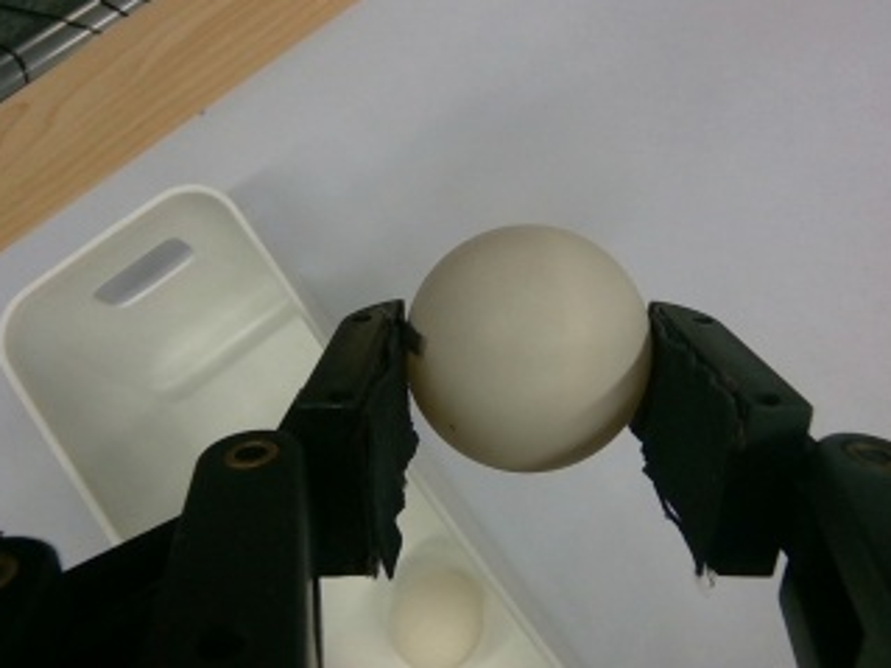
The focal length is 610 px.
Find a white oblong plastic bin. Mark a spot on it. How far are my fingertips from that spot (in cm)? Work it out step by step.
Where the fingertips would meet: pixel (520, 373), depth ~ 11.4 cm
White oblong plastic bin: pixel (157, 339), depth ~ 28.9 cm
Ahead = object depth - fingertip depth = 28.9 - 11.4 = 17.5 cm
Right of the fingertips ~ -15.8 cm
Down from the fingertips ~ -0.4 cm
Straight-line distance = sqrt(ahead**2 + right**2 + down**2) = sqrt(17.5**2 + (-15.8)**2 + (-0.4)**2) = 23.6 cm
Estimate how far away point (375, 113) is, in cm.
32.4
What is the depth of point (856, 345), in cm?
29.3
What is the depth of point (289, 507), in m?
0.062
